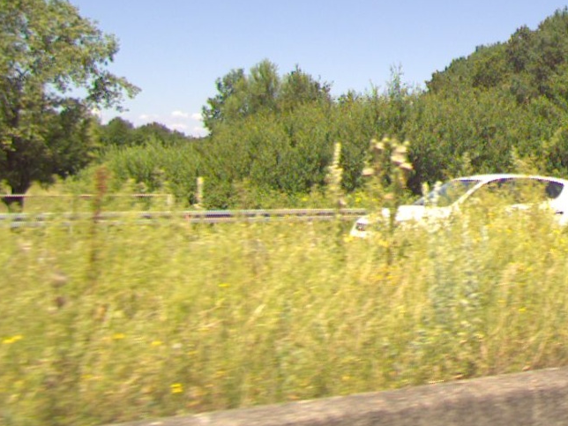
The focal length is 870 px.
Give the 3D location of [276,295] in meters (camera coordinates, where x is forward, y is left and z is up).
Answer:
(3.32, 0.01, -0.29)

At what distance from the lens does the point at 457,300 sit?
2835 mm

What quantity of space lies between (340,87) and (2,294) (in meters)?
58.3

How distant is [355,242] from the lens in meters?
4.03

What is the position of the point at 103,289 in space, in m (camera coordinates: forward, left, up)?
(3.24, 0.60, -0.25)

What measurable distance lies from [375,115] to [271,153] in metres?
4.94

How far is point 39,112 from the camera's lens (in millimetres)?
41869

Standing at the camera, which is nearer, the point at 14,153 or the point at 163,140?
the point at 163,140

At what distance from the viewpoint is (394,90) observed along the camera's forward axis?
40128mm

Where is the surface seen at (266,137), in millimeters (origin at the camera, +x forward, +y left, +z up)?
(39843, 645, 3292)

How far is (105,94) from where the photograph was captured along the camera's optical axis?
1863 inches

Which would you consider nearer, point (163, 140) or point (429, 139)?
point (163, 140)

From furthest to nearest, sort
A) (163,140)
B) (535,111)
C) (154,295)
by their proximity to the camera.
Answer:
(535,111)
(163,140)
(154,295)

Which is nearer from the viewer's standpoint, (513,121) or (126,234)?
(126,234)

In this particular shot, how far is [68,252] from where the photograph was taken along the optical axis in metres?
3.48

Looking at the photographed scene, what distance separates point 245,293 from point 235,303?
81 mm

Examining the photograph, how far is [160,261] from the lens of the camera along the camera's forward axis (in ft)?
12.7

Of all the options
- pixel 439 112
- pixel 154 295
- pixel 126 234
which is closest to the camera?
pixel 154 295

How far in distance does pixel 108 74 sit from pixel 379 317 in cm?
4706

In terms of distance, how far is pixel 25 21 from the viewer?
43.0 meters

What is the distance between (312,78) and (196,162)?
1179 inches

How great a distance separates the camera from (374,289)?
11.8 ft

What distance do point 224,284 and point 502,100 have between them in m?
41.1
